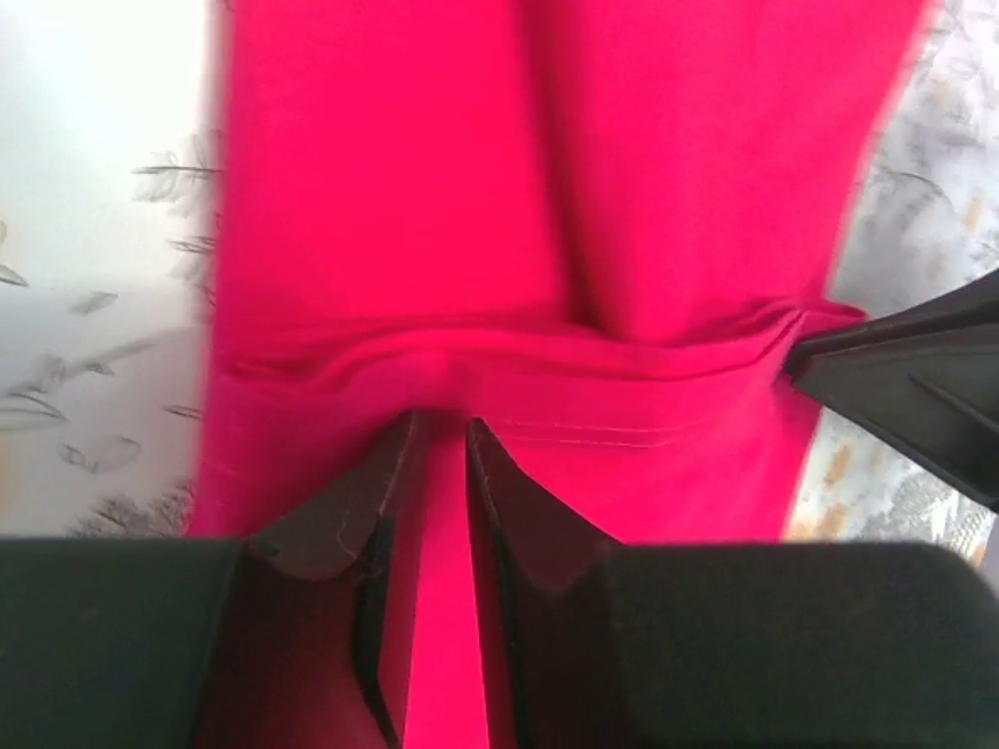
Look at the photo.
### tcp to the red cloth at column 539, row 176 along the approach axis, how far
Approx. 0.051 meters.

### How far is the red cloth laterally from where the fingertips are?
0.023 meters right.

